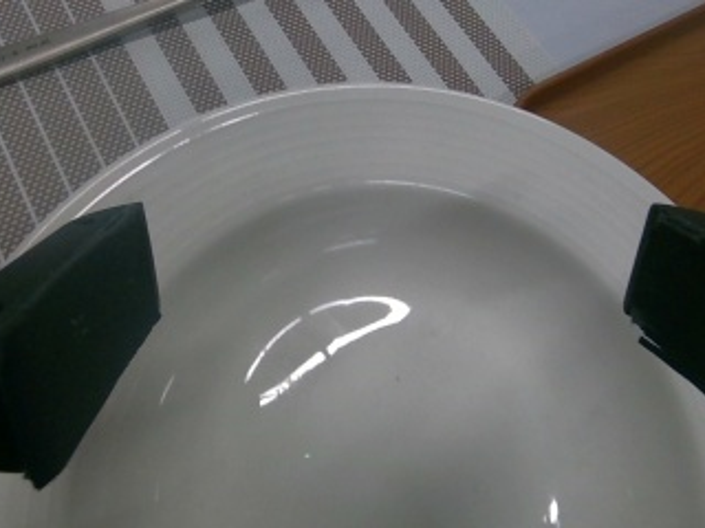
1. I need to know: is pixel (x=699, y=344) nearer the camera than the plate at (x=369, y=331) is? Return a boolean.
True
2. how far the placemat at (x=16, y=155) from the plate at (x=369, y=331)
Measure in mm.
Roughly 126 mm.
3. When you look at this photo, can you tell me which of the two, the placemat at (x=16, y=155) or pixel (x=150, y=465), is positioned farther away from the camera that took it?
the placemat at (x=16, y=155)
4. Pixel (x=316, y=34) is it farther from camera than pixel (x=481, y=331)? Return a boolean.
True
